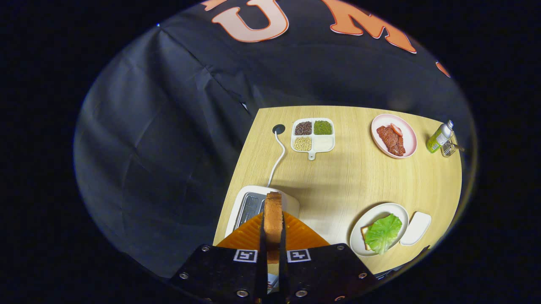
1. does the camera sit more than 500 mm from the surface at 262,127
Yes
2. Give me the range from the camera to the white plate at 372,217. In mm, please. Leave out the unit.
279
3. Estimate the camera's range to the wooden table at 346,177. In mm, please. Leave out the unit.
378
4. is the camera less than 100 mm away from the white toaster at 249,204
No
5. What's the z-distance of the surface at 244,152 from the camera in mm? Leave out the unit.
563
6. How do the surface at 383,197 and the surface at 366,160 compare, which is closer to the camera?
surface at 383,197
